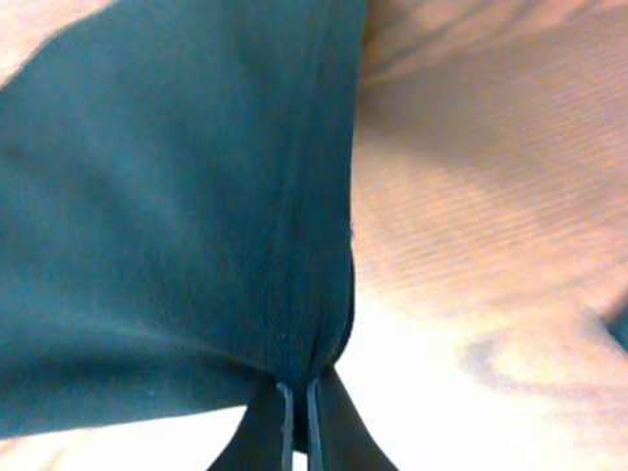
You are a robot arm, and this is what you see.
Find the distance between the point at 440,377 and the camera. roughly 277 mm
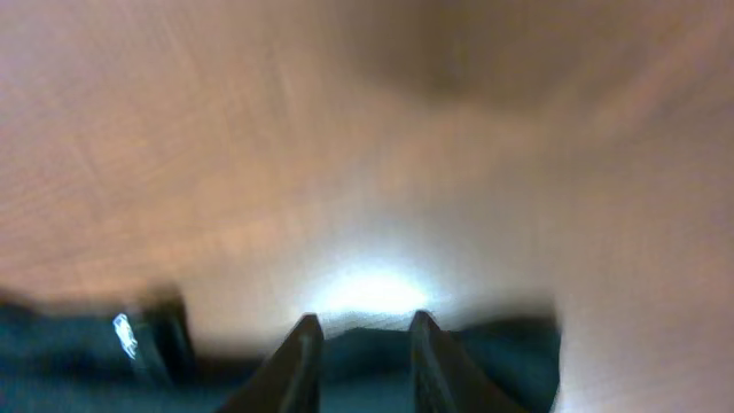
Find the distance between the point at 372,121 and the camera. roughly 203 mm
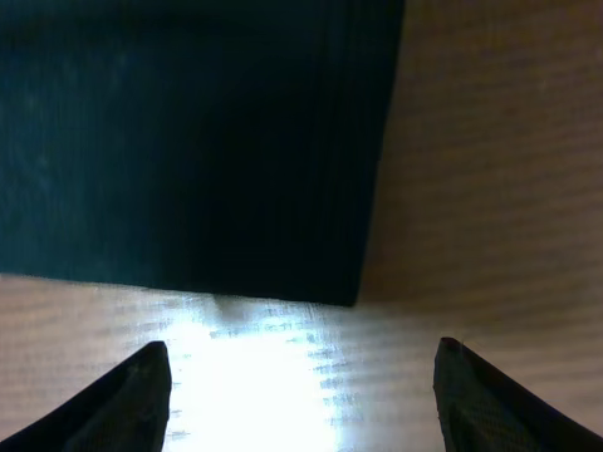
Find the distance between the point at 369,98 and the camera. roughly 111 mm
